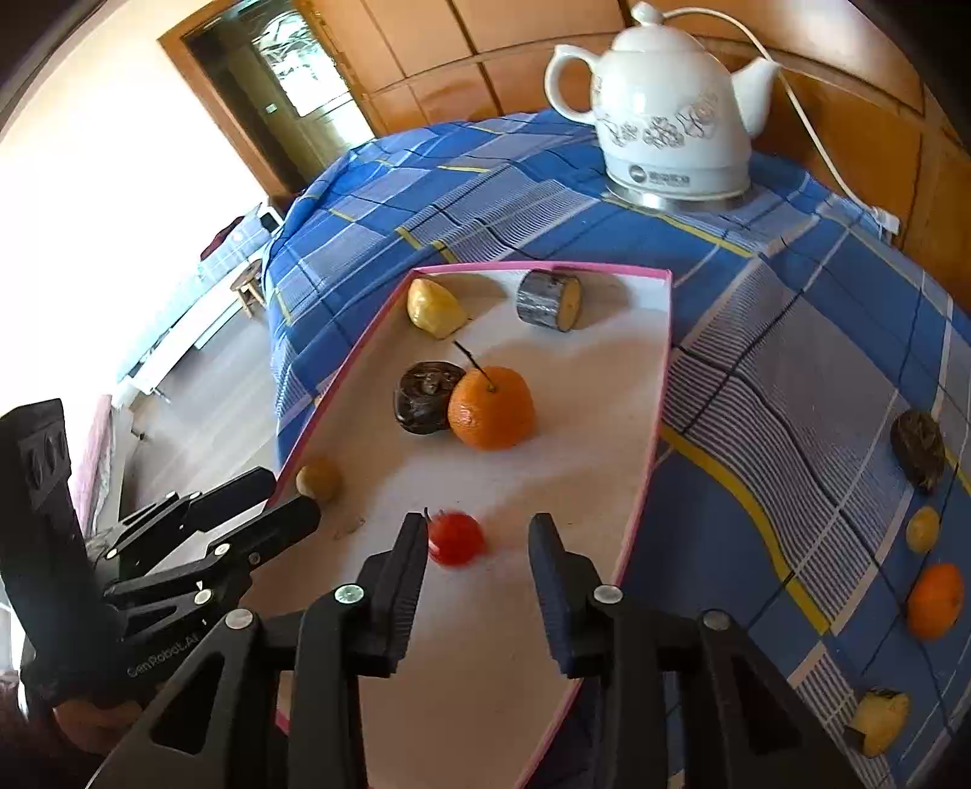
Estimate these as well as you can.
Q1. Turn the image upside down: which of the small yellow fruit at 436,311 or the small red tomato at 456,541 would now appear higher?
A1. the small red tomato

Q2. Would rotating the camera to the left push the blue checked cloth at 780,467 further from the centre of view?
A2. yes

